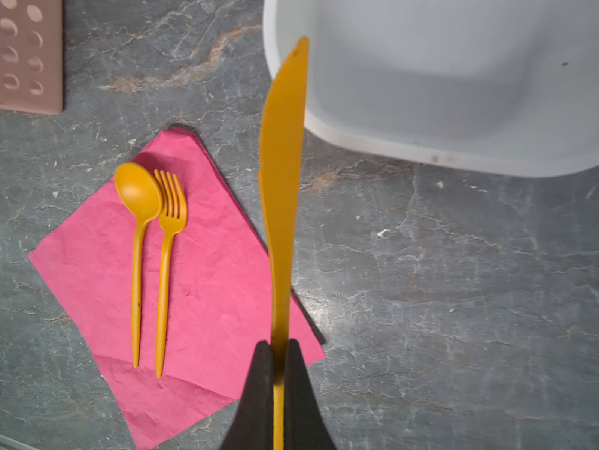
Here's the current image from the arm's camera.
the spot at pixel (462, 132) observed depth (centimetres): 16.5
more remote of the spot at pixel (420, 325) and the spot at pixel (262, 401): spot at pixel (420, 325)
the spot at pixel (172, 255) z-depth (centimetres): 20.1
